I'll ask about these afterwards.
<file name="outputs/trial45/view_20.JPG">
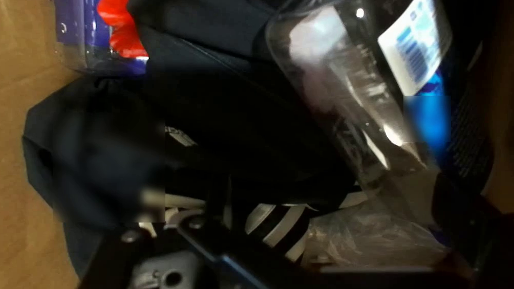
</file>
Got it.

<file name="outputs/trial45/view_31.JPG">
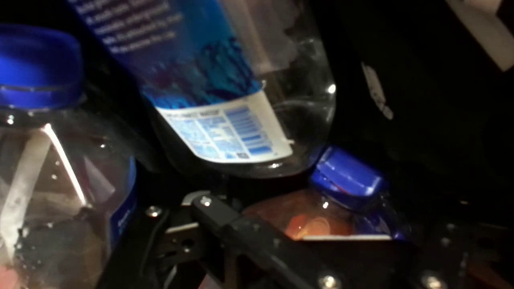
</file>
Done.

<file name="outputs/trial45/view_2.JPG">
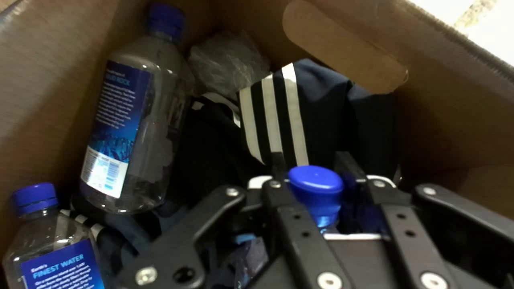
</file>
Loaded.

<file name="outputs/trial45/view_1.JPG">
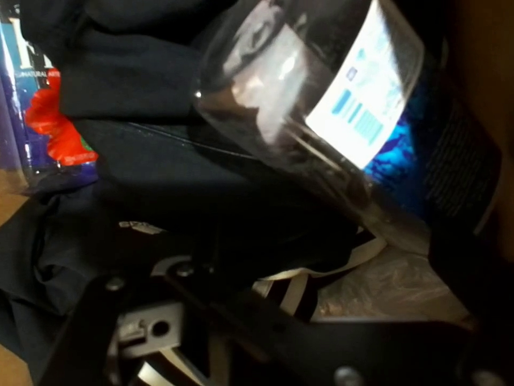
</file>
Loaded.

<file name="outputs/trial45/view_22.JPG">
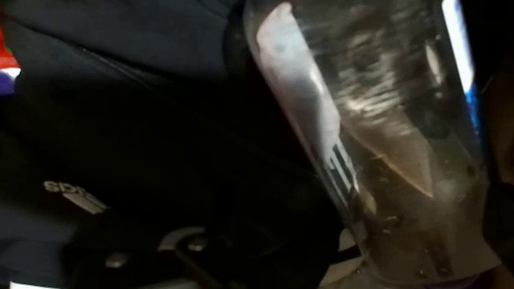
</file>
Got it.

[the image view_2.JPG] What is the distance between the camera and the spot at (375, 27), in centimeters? Roughly 19.1 centimeters
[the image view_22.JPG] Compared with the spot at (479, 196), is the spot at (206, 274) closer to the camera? Yes
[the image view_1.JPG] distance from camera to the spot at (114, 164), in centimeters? Roughly 22.2 centimeters
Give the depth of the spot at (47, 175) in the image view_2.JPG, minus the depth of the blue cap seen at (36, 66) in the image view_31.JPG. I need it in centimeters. 19.3 centimeters
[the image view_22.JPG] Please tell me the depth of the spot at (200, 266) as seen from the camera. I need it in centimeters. Roughly 10.6 centimeters
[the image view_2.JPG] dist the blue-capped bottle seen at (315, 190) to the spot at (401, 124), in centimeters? Roughly 16.0 centimeters
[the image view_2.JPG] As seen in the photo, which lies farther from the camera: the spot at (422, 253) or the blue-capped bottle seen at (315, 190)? The blue-capped bottle seen at (315, 190)
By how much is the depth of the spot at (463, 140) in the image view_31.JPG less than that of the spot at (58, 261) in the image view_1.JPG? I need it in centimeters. 9.6 centimeters
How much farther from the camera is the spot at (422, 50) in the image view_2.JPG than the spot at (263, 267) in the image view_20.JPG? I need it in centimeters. 9.5 centimeters
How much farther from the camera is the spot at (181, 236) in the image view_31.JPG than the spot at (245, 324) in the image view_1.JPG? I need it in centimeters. 2.5 centimeters
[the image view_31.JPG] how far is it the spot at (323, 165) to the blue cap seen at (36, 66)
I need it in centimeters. Roughly 11.9 centimeters
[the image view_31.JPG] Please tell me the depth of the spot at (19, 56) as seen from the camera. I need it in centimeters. Roughly 9.0 centimeters
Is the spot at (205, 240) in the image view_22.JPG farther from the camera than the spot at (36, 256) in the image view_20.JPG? No
